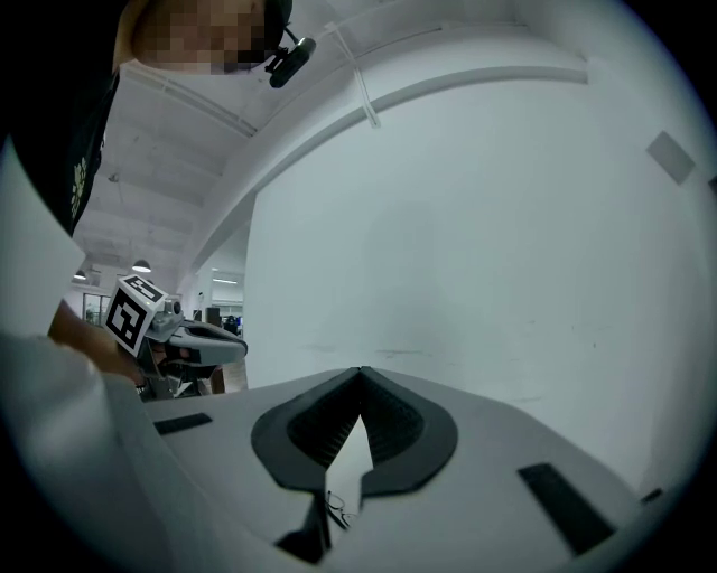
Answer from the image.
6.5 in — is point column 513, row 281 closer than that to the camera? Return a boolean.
false
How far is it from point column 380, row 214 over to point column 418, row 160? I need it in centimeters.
About 24.4 cm.
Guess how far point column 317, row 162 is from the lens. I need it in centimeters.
Close to 78.1 cm.
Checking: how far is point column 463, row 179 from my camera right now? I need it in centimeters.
Its depth is about 42.1 cm.
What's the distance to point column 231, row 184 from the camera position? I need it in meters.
1.598 m from the camera.
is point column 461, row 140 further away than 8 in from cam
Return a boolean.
true
